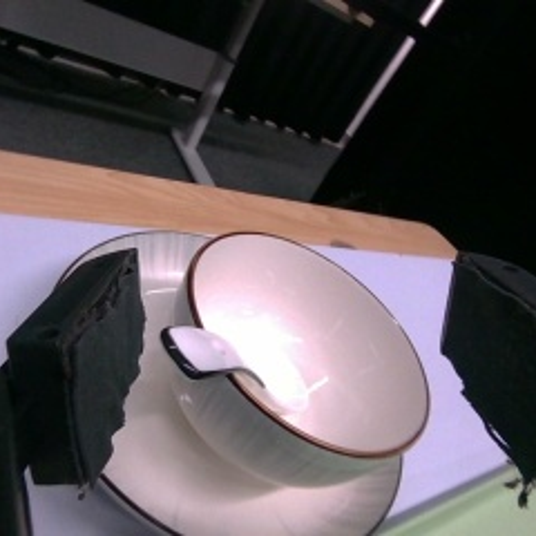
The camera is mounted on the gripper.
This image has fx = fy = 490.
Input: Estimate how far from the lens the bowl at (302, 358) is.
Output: Its depth is about 24.6 cm.
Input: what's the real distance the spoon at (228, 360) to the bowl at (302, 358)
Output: I get 10.4 cm.
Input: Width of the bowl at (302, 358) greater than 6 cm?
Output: Yes
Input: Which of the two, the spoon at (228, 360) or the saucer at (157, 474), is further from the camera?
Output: The saucer is further.
